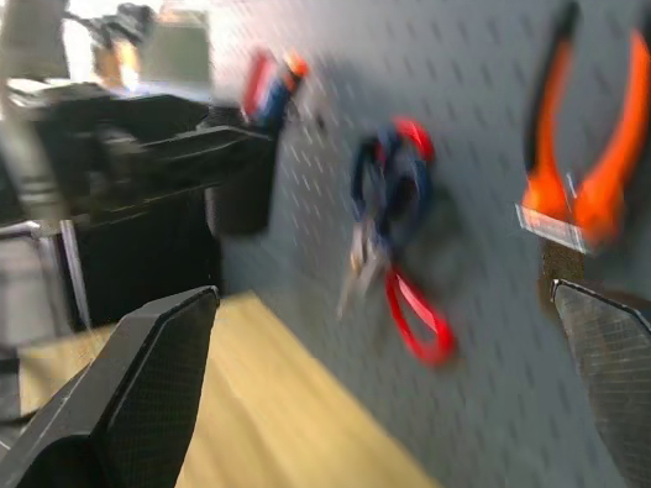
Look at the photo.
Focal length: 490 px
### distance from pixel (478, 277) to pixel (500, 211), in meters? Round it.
Roughly 0.05 m.

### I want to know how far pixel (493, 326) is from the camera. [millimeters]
Estimated at 302 mm.

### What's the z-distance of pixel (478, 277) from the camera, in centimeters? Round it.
The camera is 30 cm from pixel (478, 277).

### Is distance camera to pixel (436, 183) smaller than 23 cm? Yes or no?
No

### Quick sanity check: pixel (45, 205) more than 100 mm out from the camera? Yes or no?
Yes

